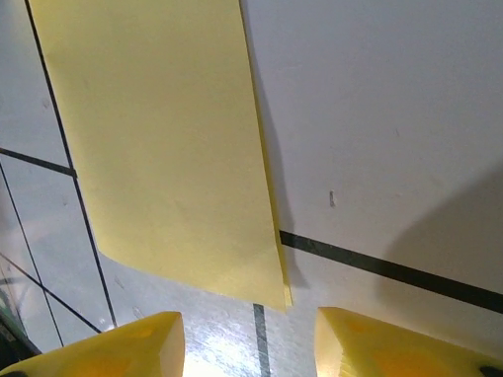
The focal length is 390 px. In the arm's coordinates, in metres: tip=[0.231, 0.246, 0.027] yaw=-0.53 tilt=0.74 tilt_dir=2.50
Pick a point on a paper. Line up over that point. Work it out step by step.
Paper: at (150, 113)
Going straight down, the gripper lands at: (288, 295)
Gap right in the picture ≈ -0.050 m
Gap up in the picture ≈ 0.044 m
Picture right, in the arm's axes = (cos(yaw), sin(yaw)) = (cos(-0.53), sin(-0.53)) = (0.863, -0.506)
Picture up, in the arm's axes = (-sin(yaw), cos(yaw)) = (0.506, 0.863)
Move = gap right × picture right + gap up × picture up = -0.050 × (0.863, -0.506) + 0.044 × (0.506, 0.863) = (-0.021, 0.063) m
Target = tip + move = (0.231, 0.246) + (-0.021, 0.063) = (0.210, 0.309) m
Distance to move = √((-0.021)² + 0.063²) = 0.066 m
Lined up already (within 0.02 m)? 0.066 ≥ 0.02, so no
